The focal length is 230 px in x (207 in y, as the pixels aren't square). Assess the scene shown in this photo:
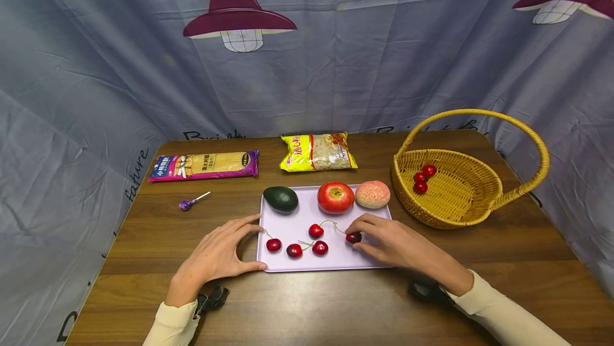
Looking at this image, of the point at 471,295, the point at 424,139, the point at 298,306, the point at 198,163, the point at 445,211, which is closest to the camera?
the point at 471,295

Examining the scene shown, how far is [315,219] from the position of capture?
53.8 centimetres

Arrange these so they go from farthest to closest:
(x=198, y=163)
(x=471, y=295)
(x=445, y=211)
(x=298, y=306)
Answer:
(x=198, y=163)
(x=445, y=211)
(x=298, y=306)
(x=471, y=295)

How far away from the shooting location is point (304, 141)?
62.4 cm

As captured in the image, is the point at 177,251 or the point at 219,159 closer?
the point at 177,251

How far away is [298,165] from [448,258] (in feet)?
1.25

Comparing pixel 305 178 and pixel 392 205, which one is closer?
pixel 392 205

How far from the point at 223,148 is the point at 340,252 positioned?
46.0cm

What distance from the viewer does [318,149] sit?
61.9 cm

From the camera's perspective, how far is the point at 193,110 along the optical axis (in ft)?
1.98

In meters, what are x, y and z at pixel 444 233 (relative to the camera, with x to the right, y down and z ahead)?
(0.323, 0.151, 0.511)

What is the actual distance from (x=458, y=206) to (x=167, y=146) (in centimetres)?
83.2

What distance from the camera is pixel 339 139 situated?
0.64 meters

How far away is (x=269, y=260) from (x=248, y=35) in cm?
50.1

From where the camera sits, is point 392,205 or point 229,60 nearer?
point 229,60

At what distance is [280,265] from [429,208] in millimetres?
375

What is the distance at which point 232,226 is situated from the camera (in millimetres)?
471

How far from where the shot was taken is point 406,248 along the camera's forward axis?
36.3 centimetres

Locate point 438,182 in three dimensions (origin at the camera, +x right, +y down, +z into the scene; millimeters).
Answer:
(350, 25, 575)

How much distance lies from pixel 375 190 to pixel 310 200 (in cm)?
15.9

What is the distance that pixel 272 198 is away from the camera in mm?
524

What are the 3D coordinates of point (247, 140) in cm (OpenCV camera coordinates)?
(-17.1, -11.4, 70.4)

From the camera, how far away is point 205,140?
28.11 inches
